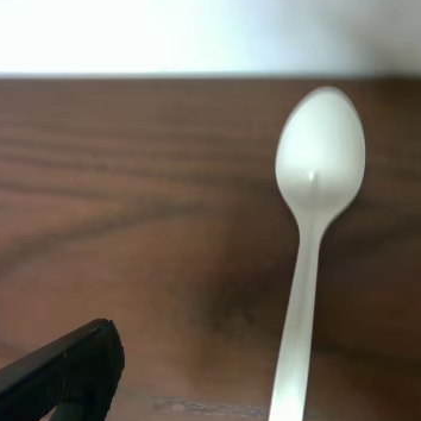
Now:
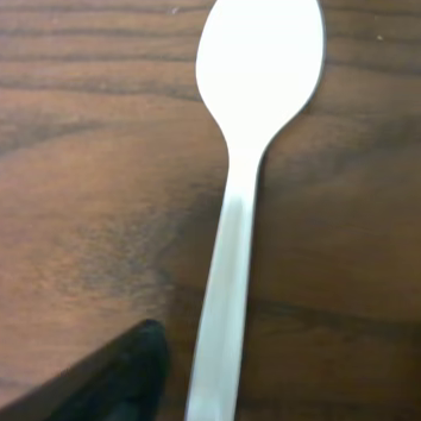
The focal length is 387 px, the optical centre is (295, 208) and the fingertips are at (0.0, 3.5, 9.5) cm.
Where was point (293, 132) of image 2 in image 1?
[342, 218]
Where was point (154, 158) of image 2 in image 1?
[241, 234]
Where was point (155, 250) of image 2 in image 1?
[242, 300]
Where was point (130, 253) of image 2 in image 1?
[224, 303]
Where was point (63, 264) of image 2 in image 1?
[175, 309]
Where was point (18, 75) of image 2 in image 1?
[144, 167]
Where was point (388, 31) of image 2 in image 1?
[409, 149]
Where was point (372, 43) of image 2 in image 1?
[397, 157]
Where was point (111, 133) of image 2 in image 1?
[211, 214]
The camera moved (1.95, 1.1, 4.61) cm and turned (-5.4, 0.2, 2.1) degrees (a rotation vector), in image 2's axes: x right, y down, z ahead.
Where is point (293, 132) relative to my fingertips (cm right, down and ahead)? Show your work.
In image 1: (342, 218)
Lens distortion: small
Corrected for the turn = (342, 218) rotated by (5.4, -0.2, -2.1) degrees = (340, 180)
Shift in y = 180 − 132 = 48 px
Pixels from centre = 180 − 208 = -28 px
Depth = (focal length × move down − pixels from centre × move ahead) ÷ shift = (387 × 1.1 − (-28) × 4.61) ÷ 48 = (425.7 − (-129.08)) ÷ 48 = 554.78 ÷ 48 = 11.6 cm
Right of the camera = (x − centre x) × depth ÷ focal length = (293 − 295) × 11.6 ÷ 387 = -0.1 cm
Down from the camera = (y − centre y) × depth ÷ focal length = (132 − 208) × 11.6 ÷ 387 = -2.3 cm
Offset = (right, down, depth) − fingertips = (-0.1, -2.3, 11.6) − (0.0, 3.5, 9.5) = (-0.1, -5.8, 2.1) cm
Between the fingers? no
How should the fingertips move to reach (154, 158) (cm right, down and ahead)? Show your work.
In image 1: (241, 234)
Lens distortion: small
Corrected for the turn = (241, 234) rotated by (5.4, -0.2, -2.1) degrees = (240, 199)
Shift in x = 240 − 154 = 86 px
Pixels from centre = 240 − 295 = -55 px
Depth = (focal length × move right − pixels from centre × move ahead) ÷ shift = (387 × 1.95 − (-55) × 4.61) ÷ 86 = (754.65 − (-253.55)) ÷ 86 = 1008.2 ÷ 86 = 11.7 cm
Right of the camera = (x − centre x) × depth ÷ focal length = (154 − 295) × 11.7 ÷ 387 = -4.3 cm
Down from the camera = (y − centre y) × depth ÷ focal length = (158 − 208) × 11.7 ÷ 387 = -1.5 cm
Offset = (right, down, depth) − fingertips = (-4.3, -1.5, 11.7) − (0.0, 3.5, 9.5) = (-4.3, -5.0, 2.2) cm
Between the fingers? no
